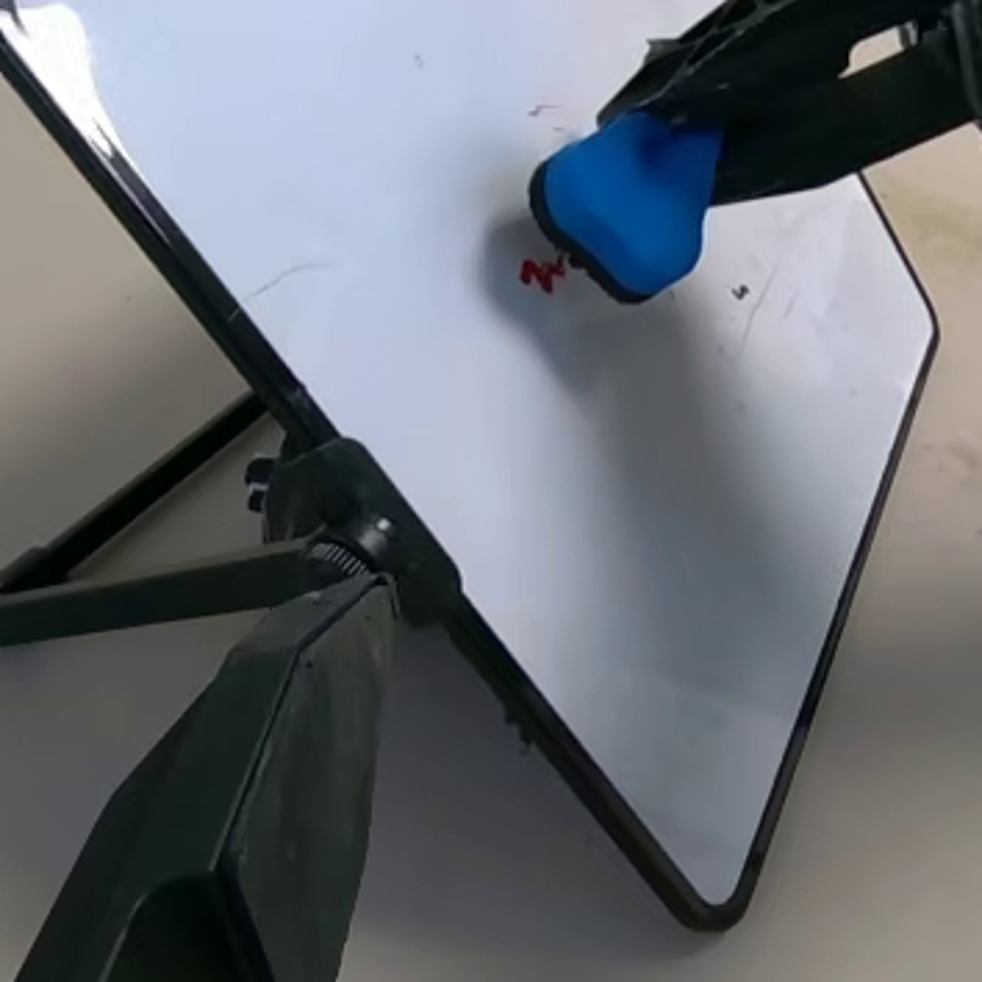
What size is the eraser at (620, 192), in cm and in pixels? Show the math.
Real size ≈ 2.0 cm
Edges: (600, 287), (637, 113)
Apparent size = √((637 − 600)² + (287 − 113)²) = 178 px
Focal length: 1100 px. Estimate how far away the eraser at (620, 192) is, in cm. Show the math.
Distance from the camera = focal length × real size ÷ apparent size = 1100 × 2.0 ÷ 178 = 12.4 cm
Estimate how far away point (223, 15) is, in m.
0.10
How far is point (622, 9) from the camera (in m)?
0.16
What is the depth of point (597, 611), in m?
0.12
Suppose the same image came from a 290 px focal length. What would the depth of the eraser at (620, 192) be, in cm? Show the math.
Distance from the camera = focal length × real size ÷ apparent size = 290 × 2.0 ÷ 178 = 3.3 cm
